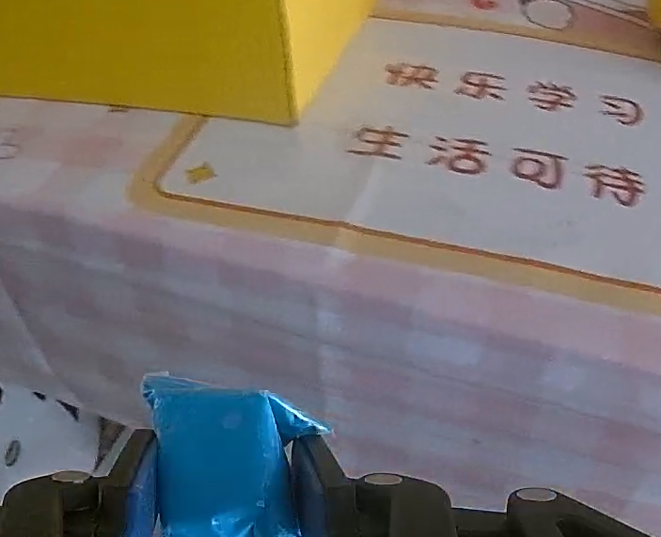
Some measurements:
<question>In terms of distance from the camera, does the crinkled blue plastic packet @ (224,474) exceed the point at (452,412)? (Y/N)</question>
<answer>N</answer>
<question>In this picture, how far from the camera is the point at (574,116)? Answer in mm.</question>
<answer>329</answer>
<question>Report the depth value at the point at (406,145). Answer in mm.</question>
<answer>315</answer>
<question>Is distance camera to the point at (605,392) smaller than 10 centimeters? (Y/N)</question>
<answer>N</answer>
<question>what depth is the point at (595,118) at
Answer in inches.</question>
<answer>12.9</answer>
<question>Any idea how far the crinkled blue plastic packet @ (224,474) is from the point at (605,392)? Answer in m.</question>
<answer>0.165</answer>
